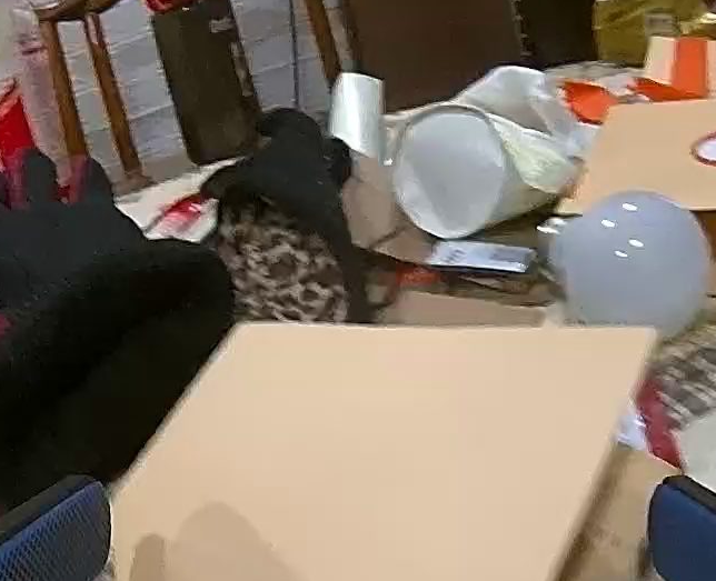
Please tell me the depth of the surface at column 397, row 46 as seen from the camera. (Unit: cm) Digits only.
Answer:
146.6
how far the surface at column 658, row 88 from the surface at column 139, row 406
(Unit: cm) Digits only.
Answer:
36.3
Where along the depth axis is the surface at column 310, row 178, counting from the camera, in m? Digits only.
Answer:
0.328
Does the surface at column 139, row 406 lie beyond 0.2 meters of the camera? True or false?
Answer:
true
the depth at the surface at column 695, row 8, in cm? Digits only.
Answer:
59.1
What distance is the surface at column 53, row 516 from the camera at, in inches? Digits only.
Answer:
4.2
